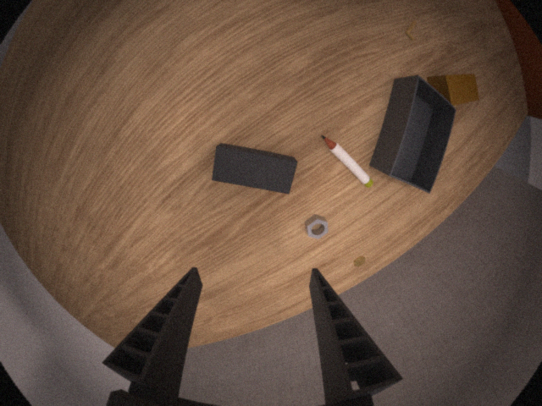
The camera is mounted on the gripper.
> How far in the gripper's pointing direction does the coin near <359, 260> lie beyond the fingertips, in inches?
The coin near <359, 260> is 5.3 inches ahead.
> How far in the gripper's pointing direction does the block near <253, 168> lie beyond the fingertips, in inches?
The block near <253, 168> is 4.0 inches ahead.
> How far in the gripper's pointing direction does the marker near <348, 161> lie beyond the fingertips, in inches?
The marker near <348, 161> is 4.9 inches ahead.
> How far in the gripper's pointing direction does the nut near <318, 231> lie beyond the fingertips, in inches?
The nut near <318, 231> is 5.0 inches ahead.
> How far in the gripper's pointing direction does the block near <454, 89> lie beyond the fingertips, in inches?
The block near <454, 89> is 4.2 inches ahead.
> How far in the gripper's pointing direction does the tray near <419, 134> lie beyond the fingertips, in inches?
The tray near <419, 134> is 5.4 inches ahead.
